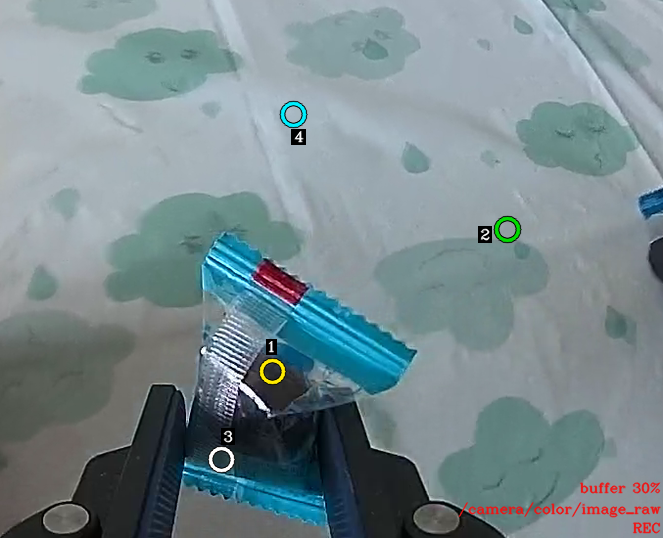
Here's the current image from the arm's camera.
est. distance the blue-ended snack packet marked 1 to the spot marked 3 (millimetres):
20
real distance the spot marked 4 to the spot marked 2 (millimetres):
98
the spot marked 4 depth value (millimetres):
241
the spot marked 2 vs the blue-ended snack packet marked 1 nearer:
blue-ended snack packet marked 1
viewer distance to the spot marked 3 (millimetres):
112
